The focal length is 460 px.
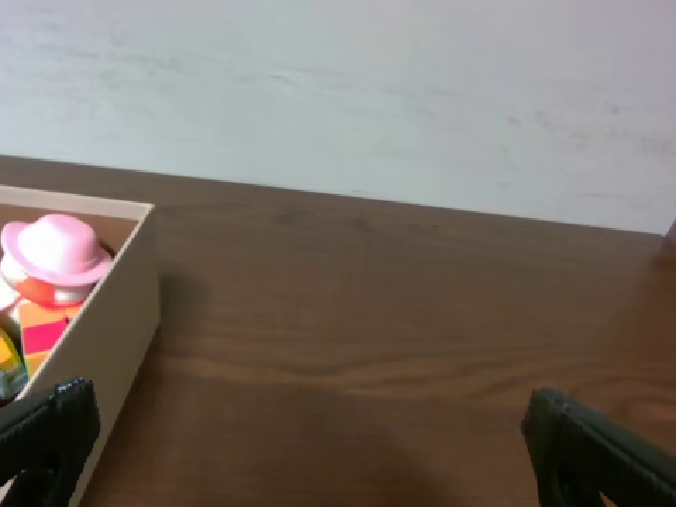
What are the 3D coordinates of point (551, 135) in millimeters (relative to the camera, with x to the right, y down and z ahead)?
(278, -154, 616)

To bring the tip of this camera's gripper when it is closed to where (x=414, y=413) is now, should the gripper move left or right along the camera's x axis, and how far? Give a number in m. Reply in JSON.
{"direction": "right", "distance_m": 0.059}

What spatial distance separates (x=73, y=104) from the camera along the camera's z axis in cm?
53.4

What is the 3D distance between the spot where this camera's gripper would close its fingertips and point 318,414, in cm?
22.1

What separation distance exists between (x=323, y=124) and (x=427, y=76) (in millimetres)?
138

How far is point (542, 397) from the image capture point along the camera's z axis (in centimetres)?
9.2

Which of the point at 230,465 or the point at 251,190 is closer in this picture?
the point at 230,465

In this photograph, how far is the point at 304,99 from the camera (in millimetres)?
559

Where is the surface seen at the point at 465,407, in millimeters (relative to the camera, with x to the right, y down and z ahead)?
(90, 110, 331)

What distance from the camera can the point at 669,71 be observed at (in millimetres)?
587

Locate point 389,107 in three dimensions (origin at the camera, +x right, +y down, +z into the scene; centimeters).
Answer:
(6.3, -18.2, 57.6)

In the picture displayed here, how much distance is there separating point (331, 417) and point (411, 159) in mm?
402

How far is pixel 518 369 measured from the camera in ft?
1.23

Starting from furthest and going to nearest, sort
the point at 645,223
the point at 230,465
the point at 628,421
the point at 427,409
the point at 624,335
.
1. the point at 645,223
2. the point at 624,335
3. the point at 628,421
4. the point at 427,409
5. the point at 230,465

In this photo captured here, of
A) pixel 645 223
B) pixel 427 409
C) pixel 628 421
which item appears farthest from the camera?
pixel 645 223

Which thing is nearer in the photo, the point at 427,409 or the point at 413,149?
the point at 427,409

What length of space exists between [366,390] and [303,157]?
35.6 centimetres

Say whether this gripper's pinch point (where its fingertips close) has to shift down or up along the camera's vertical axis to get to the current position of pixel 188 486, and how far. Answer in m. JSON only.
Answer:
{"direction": "down", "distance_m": 0.093}

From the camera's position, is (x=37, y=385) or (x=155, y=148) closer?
(x=37, y=385)

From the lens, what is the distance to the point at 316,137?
23.06 inches

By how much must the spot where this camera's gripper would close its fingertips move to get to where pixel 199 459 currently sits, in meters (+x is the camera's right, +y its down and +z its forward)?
(-0.074, 0.085, 0.165)

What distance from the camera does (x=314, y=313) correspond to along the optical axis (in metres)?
0.40

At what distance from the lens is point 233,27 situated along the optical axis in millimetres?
510

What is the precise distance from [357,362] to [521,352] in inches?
5.75

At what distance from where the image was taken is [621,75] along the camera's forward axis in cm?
58.5

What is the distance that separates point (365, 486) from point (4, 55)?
59.1cm

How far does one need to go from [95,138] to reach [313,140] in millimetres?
278
